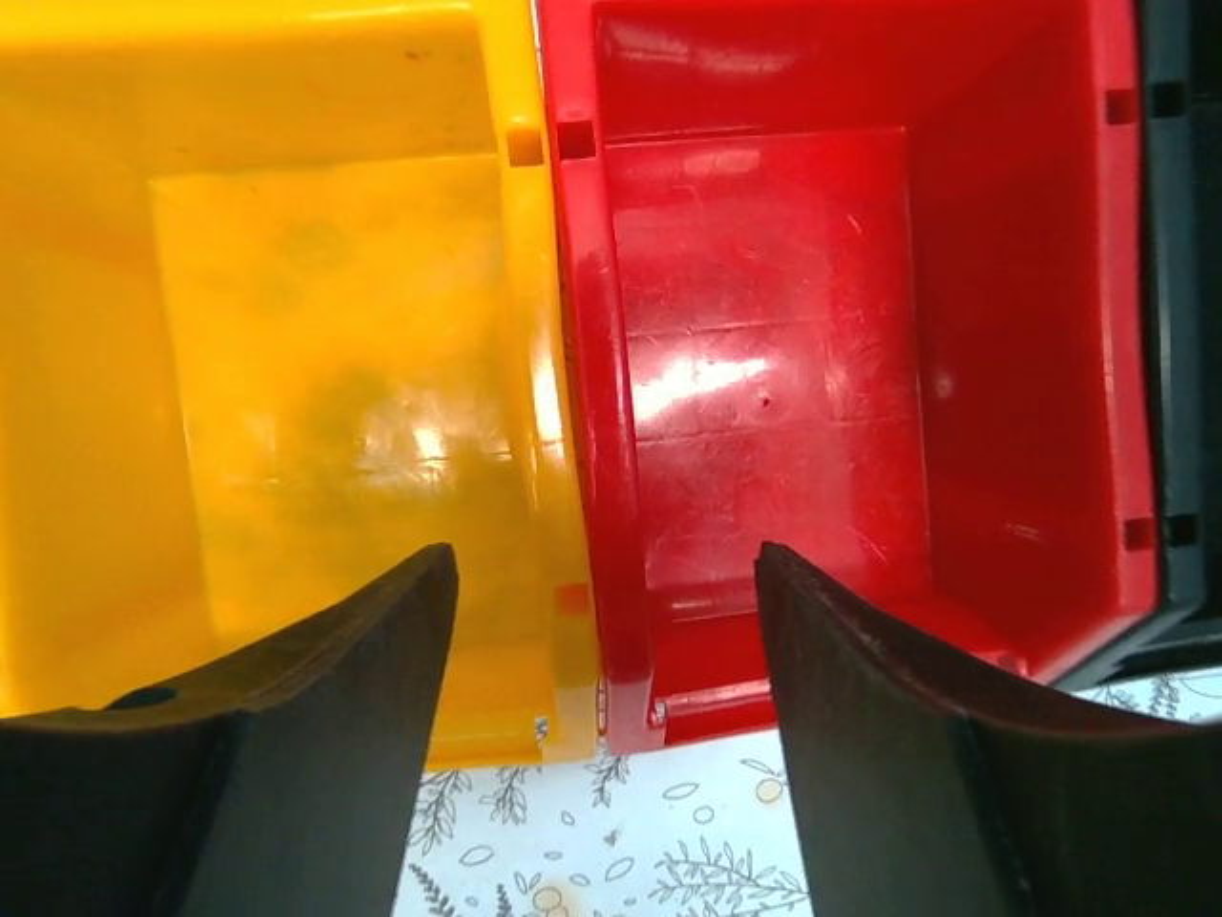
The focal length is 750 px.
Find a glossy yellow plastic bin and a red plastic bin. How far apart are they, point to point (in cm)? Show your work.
Glossy yellow plastic bin: pixel (281, 362), depth ≈ 21.5 cm
Red plastic bin: pixel (850, 214), depth ≈ 22.6 cm
Offset across the image ≈ 17.3 cm
Depth offset = 22.6 - 21.5 = 1.1 cm
Distance = √(offset across the image² + depth offset²) = √(17.3² + 1.1²) = 17.3 cm
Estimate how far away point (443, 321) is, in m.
0.218
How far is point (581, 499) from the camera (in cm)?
14.8
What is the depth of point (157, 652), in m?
0.189
